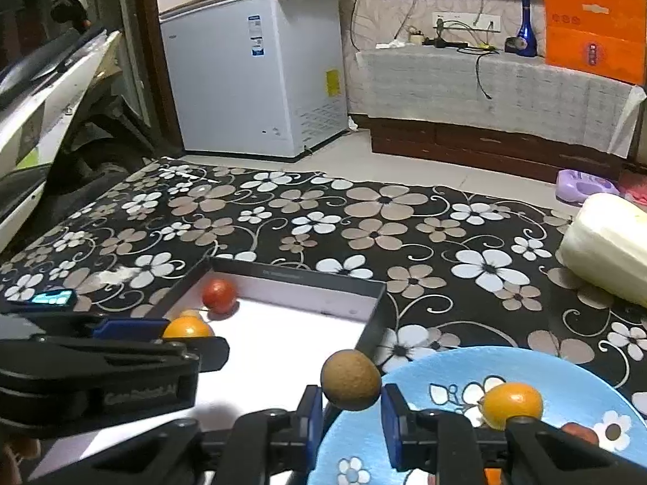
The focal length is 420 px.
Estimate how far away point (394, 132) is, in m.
1.84
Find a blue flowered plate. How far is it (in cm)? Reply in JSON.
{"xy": [459, 366], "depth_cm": 26.4}
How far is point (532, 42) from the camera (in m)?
1.47
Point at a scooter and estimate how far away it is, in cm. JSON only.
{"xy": [30, 112], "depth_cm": 79.6}
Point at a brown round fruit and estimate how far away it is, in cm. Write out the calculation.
Position in the image: (351, 378)
Edges: (327, 358), (373, 403)
Apparent span = √((373 - 327)² + (403 - 358)²) = 64 px
True span ≈ 2.3 cm
Depth = focal length × true span / apparent span = 420 × 2.3 / 64 = 15.1 cm
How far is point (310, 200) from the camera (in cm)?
54.0
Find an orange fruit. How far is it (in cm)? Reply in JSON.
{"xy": [512, 405], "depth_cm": 22.7}
